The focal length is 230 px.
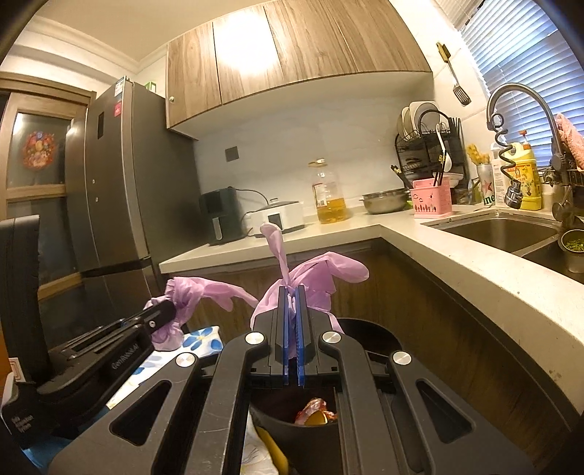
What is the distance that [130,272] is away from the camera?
0.835 m

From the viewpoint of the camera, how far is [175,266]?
0.924 metres

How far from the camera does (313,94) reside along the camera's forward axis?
1085 mm

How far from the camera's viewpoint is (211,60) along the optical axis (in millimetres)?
940

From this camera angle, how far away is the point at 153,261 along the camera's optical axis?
90.2cm

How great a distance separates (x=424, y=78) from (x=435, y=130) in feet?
1.444

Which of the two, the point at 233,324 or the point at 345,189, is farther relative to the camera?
the point at 345,189

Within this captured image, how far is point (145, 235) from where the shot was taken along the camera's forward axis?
2.873 feet

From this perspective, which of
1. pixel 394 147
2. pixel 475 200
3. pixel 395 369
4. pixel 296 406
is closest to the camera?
pixel 395 369

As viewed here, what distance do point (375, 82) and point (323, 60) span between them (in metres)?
0.321

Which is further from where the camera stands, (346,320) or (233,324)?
(233,324)

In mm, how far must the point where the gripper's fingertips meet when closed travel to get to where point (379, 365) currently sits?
68

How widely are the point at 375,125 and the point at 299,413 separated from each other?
1.459 metres

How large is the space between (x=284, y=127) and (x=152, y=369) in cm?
138.8

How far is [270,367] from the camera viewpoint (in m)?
0.073

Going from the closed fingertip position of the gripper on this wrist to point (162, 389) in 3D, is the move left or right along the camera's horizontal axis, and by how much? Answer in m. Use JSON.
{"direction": "left", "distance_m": 0.045}

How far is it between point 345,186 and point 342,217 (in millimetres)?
282

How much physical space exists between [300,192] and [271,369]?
4.337 feet

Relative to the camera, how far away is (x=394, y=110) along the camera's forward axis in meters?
1.173

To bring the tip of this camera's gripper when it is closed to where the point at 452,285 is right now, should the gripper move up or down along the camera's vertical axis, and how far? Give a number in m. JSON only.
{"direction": "down", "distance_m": 0.034}

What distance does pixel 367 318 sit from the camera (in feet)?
2.803

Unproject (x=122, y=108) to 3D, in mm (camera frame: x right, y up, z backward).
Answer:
(-796, 621, -712)

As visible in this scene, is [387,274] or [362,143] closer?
[387,274]

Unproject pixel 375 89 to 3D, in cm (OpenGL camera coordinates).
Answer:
(51.0, 89.3, -106.2)

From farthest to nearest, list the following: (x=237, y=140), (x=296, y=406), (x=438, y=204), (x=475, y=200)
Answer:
(x=237, y=140), (x=475, y=200), (x=438, y=204), (x=296, y=406)

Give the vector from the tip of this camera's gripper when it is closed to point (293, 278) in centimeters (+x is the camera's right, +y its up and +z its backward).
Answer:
(0.1, 1.1, -1.3)

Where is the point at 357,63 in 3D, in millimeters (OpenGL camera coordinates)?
(341, 888, -852)
